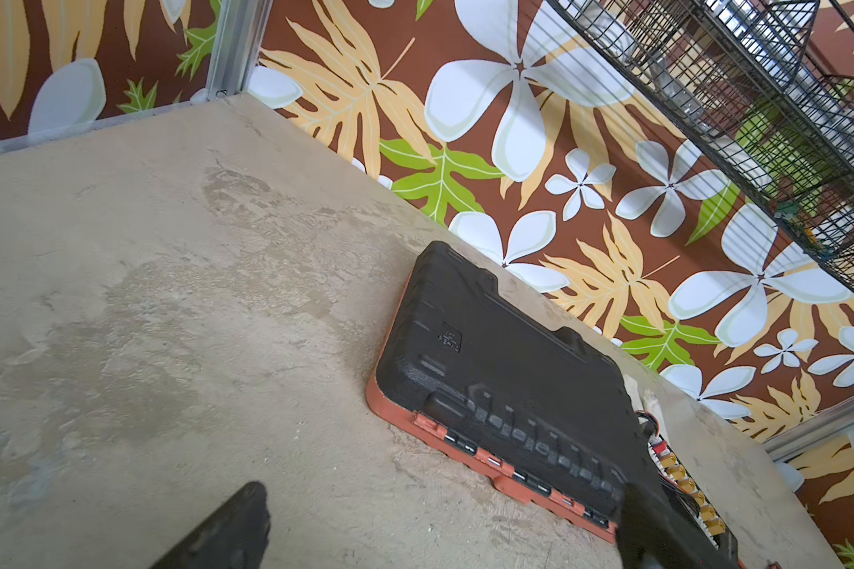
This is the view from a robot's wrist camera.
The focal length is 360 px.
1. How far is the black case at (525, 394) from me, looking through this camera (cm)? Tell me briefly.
That's 28 cm.
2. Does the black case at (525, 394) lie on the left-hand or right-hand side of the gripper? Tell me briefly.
I'm going with right.
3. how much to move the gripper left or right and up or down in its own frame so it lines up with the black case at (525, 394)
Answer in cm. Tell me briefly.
You'd move 7 cm right and 10 cm down.
